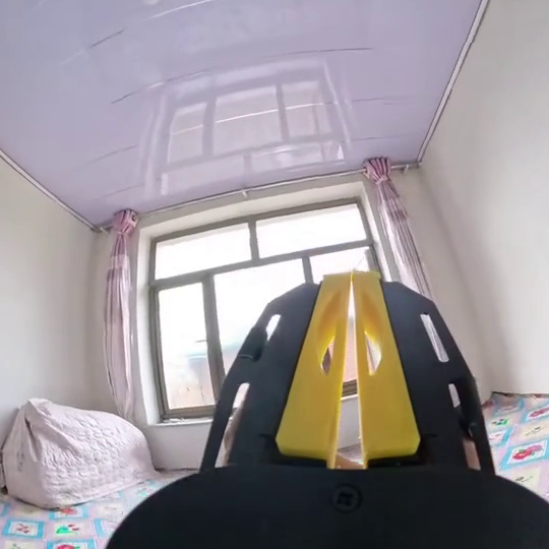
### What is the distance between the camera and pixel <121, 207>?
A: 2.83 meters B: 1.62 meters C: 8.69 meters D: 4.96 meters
A: 2.83 meters

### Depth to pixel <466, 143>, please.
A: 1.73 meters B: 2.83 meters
A: 1.73 meters

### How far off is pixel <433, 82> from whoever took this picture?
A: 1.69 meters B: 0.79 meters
A: 1.69 meters

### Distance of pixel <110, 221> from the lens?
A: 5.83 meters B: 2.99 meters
B: 2.99 meters

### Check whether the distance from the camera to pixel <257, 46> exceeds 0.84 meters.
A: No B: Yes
B: Yes

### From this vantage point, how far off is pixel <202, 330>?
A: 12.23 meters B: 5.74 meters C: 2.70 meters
C: 2.70 meters

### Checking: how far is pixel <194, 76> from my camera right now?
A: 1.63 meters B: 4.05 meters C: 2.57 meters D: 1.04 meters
A: 1.63 meters

